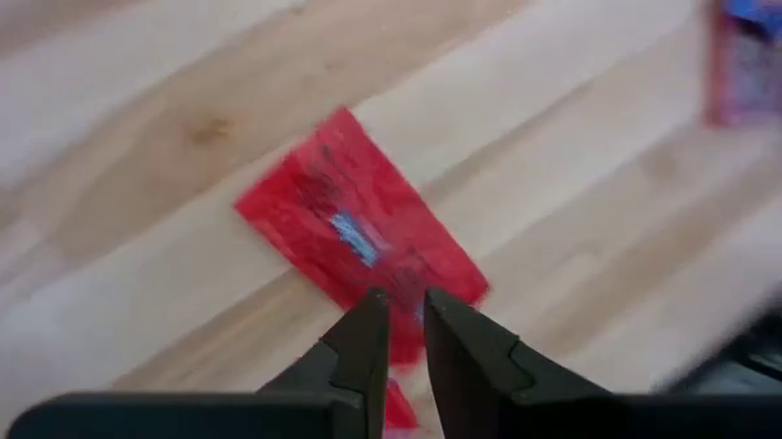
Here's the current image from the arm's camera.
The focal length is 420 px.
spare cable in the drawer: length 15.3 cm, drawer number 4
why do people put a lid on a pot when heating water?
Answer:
It traps heat and steam, so the water boils faster.
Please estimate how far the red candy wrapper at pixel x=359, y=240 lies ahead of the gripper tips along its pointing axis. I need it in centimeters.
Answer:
7.7 cm
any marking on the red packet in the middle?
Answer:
Yes, there's a small pale blue-white patch near its center, too blurry to read.
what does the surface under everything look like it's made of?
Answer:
Light wood
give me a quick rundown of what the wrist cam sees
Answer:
A blurry view of a pale surface with a flat red packet near the middle and dark gripper fingers reaching in from the bottom. More red shows between and below the fingers, and a red and blue item is cut off at the top right. Something dark sits in the lower right corner.
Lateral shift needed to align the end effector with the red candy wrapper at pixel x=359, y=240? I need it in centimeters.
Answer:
1.5 cm left
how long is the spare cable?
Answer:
The spare cable is 15.3 cm long.
